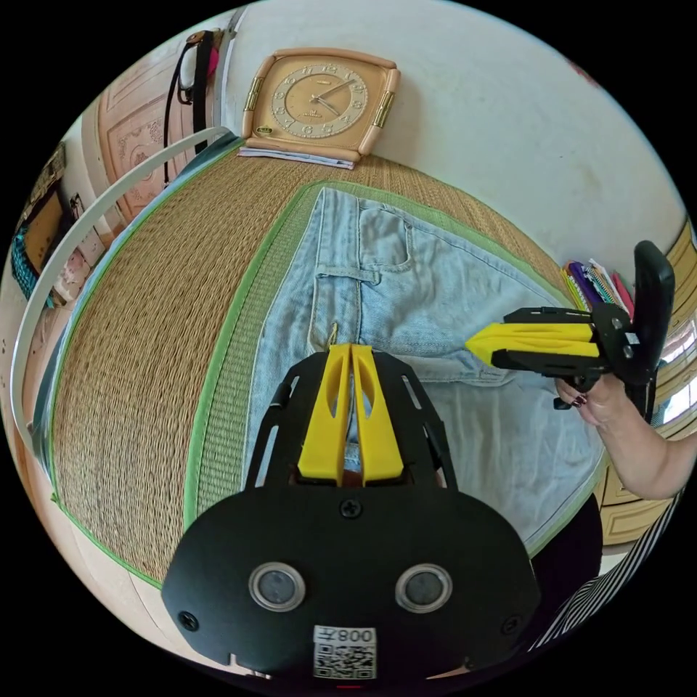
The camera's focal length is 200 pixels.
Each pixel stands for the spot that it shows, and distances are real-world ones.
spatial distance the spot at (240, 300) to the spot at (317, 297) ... 91 mm
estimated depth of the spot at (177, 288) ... 193 mm
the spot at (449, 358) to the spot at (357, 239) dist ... 195 mm
